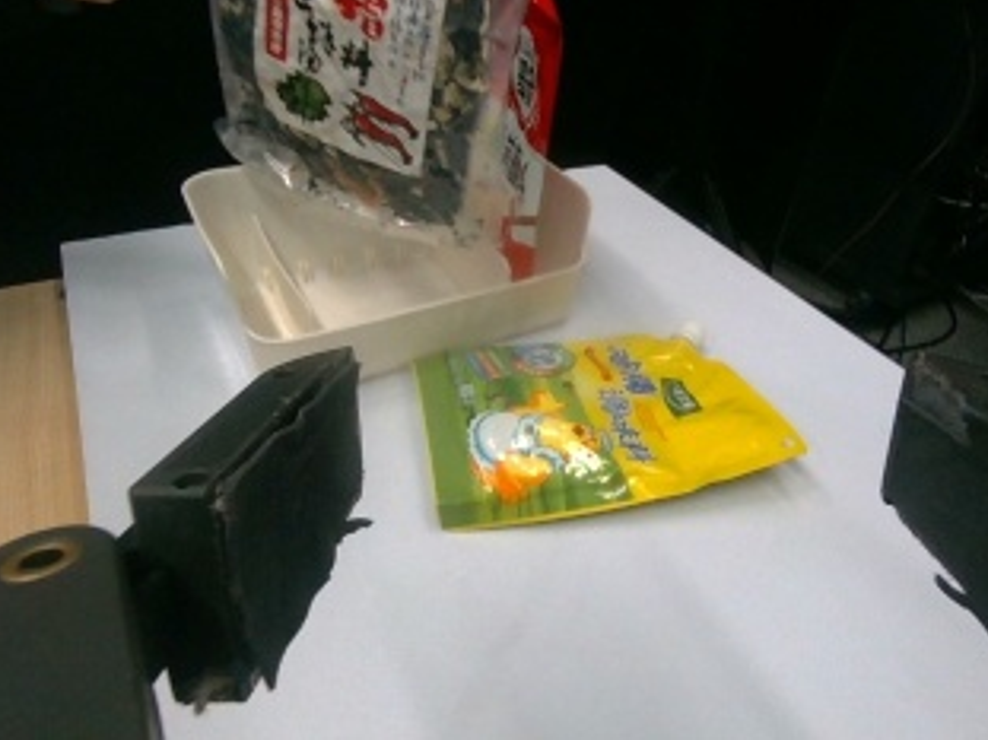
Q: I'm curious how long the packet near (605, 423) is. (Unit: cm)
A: 19.7
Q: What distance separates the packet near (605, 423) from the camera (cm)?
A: 38.9
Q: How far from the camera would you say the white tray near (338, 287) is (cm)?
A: 47.9
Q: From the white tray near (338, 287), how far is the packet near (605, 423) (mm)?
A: 218
